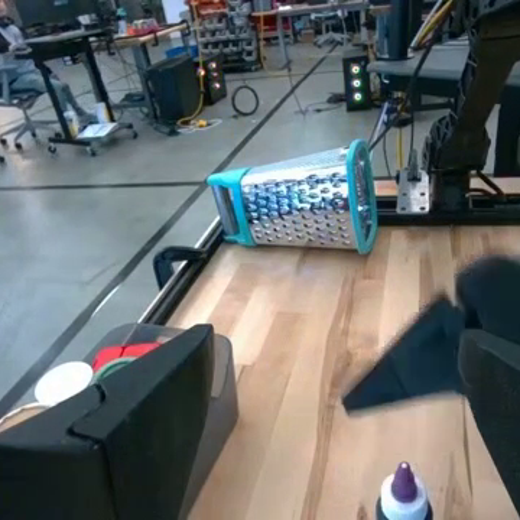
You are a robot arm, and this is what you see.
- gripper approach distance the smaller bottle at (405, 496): 4.4 inches
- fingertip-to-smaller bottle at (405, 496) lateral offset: Right 2.1 inches
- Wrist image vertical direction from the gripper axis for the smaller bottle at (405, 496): Down
